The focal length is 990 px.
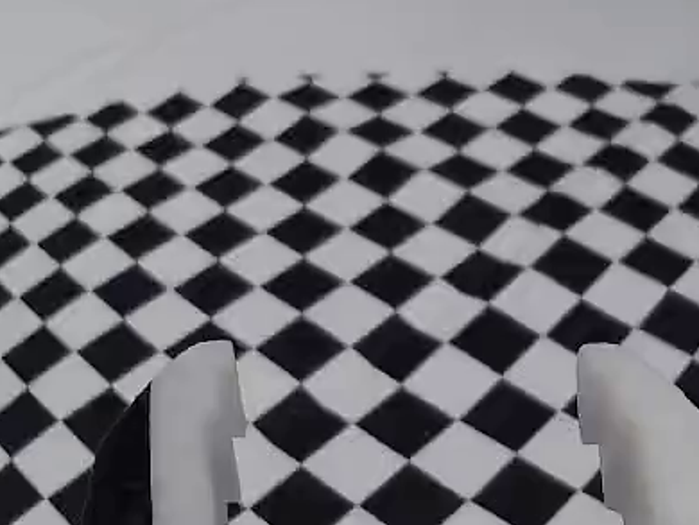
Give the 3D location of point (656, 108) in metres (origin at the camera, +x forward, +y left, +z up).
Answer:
(0.373, -0.121, 0.061)

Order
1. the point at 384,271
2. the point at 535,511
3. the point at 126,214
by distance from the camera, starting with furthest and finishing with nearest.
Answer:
1. the point at 126,214
2. the point at 384,271
3. the point at 535,511

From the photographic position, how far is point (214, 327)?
29.4 centimetres

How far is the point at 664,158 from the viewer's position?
347mm

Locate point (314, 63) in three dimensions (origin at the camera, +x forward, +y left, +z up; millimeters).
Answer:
(412, 16, 84)

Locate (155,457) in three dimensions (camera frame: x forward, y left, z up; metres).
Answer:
(0.104, 0.022, -0.021)

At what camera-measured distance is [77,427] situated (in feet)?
0.865

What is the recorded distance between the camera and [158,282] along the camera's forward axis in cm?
31.0

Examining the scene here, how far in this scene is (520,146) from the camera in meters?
0.357

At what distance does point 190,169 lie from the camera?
359mm

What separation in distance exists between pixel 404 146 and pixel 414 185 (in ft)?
0.080

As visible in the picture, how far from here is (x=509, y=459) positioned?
0.823 ft

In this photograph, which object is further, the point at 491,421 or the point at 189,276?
the point at 189,276

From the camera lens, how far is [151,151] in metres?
0.369

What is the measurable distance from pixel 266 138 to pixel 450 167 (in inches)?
2.84

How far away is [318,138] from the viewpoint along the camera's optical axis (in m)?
0.368

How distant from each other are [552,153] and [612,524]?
16.2cm

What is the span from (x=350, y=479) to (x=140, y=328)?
3.39 inches

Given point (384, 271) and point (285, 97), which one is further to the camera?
point (285, 97)

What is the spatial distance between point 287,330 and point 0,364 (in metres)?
0.094

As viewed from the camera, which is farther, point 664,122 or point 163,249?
point 664,122

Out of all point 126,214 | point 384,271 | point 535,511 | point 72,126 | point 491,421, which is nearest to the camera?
point 535,511

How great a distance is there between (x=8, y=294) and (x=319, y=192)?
11.7 centimetres
